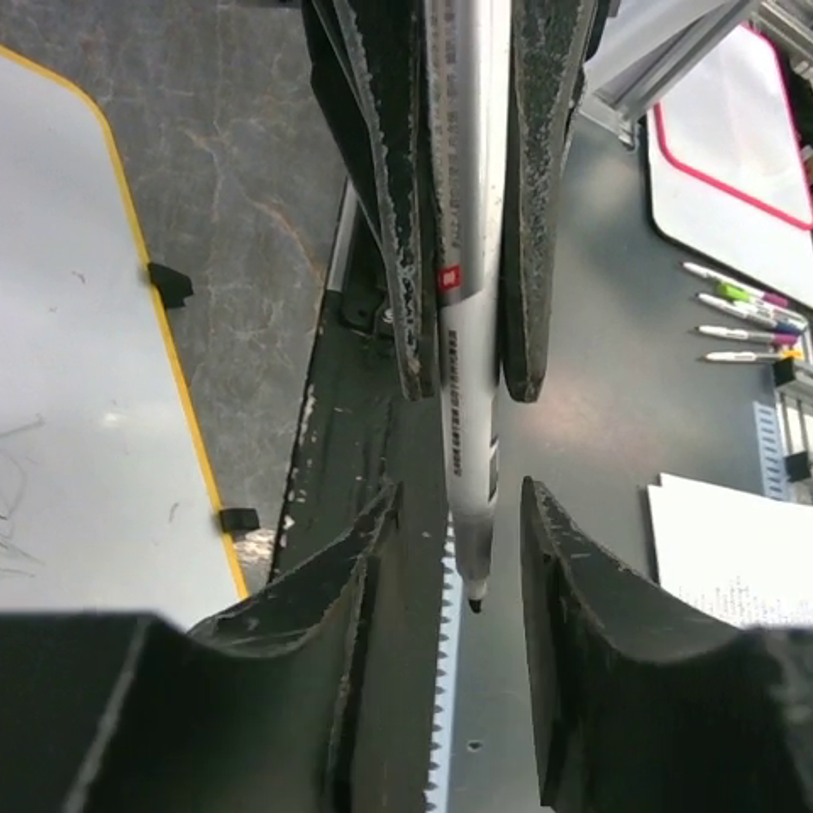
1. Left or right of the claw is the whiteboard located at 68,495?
Left.
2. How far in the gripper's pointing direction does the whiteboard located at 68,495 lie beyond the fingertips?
0.08 m.
